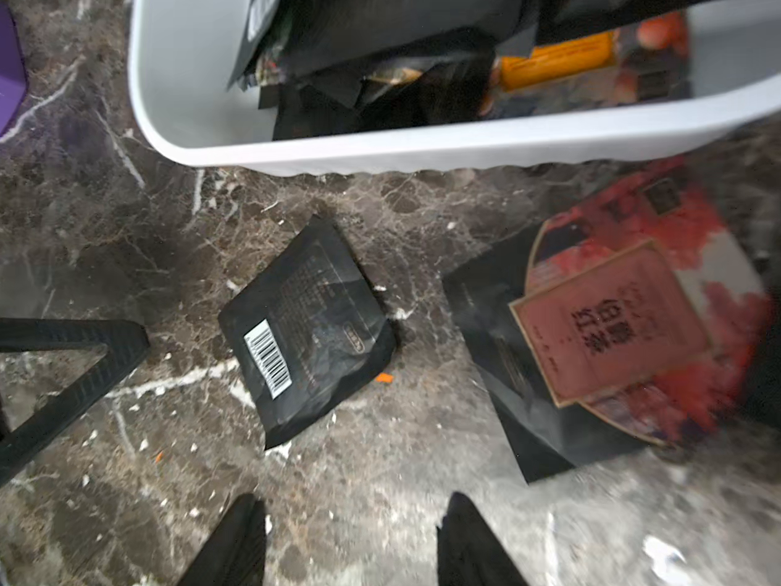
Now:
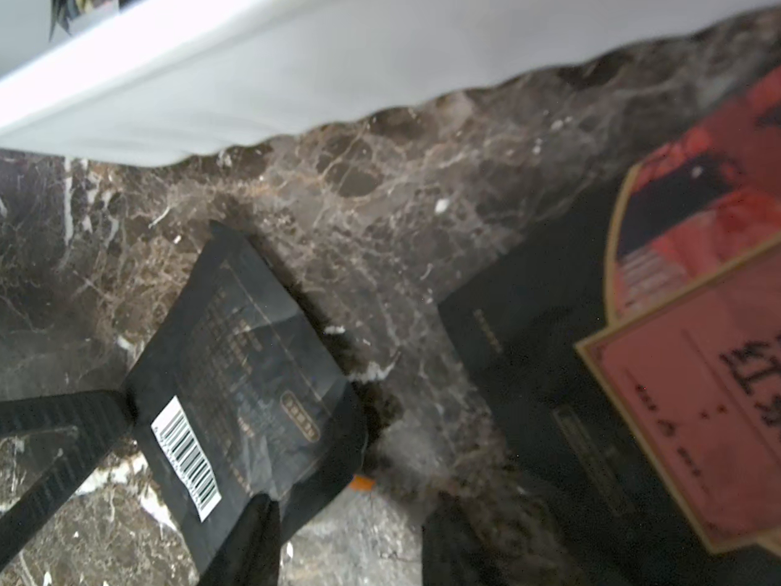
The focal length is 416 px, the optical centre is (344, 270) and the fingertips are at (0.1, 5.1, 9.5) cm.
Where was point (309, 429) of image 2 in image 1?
[358, 345]
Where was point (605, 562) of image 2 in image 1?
[510, 415]
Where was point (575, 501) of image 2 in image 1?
[501, 384]
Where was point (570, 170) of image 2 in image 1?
[519, 217]
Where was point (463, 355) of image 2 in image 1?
[453, 308]
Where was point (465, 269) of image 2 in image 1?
[459, 261]
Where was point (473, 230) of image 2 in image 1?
[466, 241]
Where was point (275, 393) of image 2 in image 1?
[339, 322]
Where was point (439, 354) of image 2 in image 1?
[439, 306]
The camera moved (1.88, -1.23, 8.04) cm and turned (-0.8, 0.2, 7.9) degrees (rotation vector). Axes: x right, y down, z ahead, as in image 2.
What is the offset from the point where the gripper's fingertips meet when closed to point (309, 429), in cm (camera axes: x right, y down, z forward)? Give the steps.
Same point in image 1: (358, 345)
Lens distortion: small
Without the rotation = (358, 345) rotated by (0.8, -0.2, -7.9) degrees = (366, 336)
Disparity in y = 336 - 429 = -93 px
Pixels from centre = 336 - 270 = 66 px
Depth = (focal length × move down - pixels from centre × move ahead) / disparity = (416 × (-1.23) - 66 × 8.04) / (-93) = (-511.68 - 530.64) / (-93) = -1042.32 / (-93) = 11.2 cm
Right of the camera ≈ -1.0 cm
Down from the camera ≈ 4.0 cm
From the fingertips = (right, down, depth) - fingertips = (-1.0, 4.0, 11.2) - (0.1, 5.1, 9.5) = (-1.1, -1.1, 1.7) cm
Is that point where the fingertips would close? no
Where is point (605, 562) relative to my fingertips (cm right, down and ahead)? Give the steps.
Same point in image 1: (510, 415)
Lens distortion: small
Without the rotation = (510, 415) rotated by (0.8, -0.2, -7.9) degrees = (525, 384)
Disparity in y = 384 - 562 = -178 px
Pixels from centre = 384 - 270 = 114 px
Depth = (focal length × move down - pixels from centre × move ahead) / disparity = (416 × (-1.23) - 114 × 8.04) / (-178) = (-511.68 - 916.56) / (-178) = -1428.24 / (-178) = 8.0 cm
Right of the camera ≈ 5.1 cm
Down from the camera ≈ 5.3 cm
From the fingertips = (right, down, depth) - fingertips = (5.1, 5.3, 8.0) - (0.1, 5.1, 9.5) = (5.0, 0.2, -1.5) cm
Is that point where the fingertips would close? no
